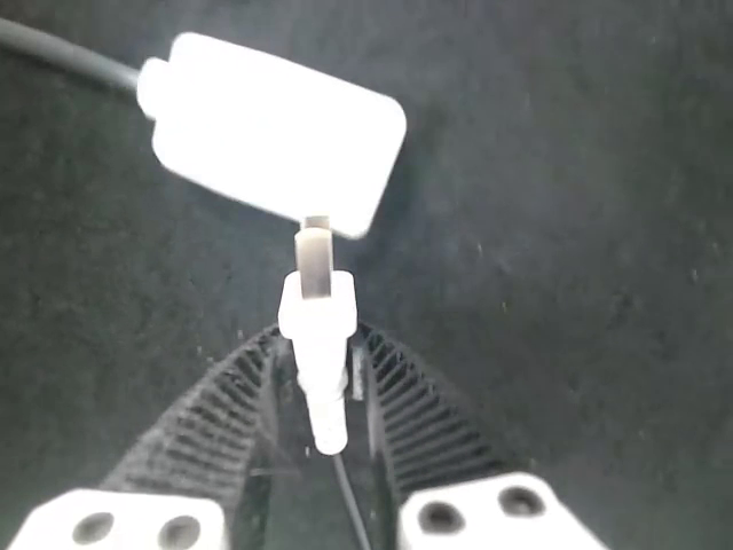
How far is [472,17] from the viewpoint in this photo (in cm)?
12.2

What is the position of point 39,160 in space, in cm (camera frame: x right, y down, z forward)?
(-7.8, -2.6, 12.7)

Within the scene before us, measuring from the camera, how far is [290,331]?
11.1cm

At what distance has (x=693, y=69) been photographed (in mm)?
125

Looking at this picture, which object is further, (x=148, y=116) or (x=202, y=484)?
(x=148, y=116)

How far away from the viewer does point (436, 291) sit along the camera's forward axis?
0.134 meters

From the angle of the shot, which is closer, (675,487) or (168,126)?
(168,126)

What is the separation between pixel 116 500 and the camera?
2.93 inches

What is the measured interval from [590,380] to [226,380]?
0.096 metres

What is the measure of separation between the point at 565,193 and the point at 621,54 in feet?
0.113

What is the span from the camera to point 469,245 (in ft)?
0.434

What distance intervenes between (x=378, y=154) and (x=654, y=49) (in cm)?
7.4

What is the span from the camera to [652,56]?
4.91 inches

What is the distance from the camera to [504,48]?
0.124 m

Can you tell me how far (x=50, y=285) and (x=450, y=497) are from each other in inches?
4.40

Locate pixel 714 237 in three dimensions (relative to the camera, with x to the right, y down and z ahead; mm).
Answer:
(90, -7, 133)

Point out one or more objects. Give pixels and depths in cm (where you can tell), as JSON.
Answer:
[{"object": "white outlet block", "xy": [275, 144], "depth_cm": 10.8}, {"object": "dark cable", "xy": [58, 46]}, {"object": "small white two-prong plug", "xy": [318, 325], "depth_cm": 11.0}]

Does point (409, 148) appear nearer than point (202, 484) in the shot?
No
